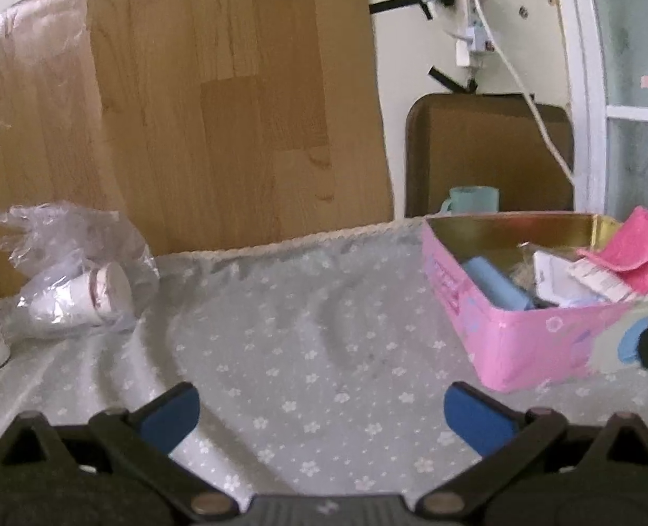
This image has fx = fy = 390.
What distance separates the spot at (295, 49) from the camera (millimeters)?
502 millimeters
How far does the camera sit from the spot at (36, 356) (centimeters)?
39.1 centimeters
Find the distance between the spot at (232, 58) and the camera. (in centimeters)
48.6 centimeters
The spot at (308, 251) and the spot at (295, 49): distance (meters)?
0.306 meters
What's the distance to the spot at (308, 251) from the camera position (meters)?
0.601 meters
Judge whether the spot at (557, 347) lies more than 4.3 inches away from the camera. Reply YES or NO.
YES
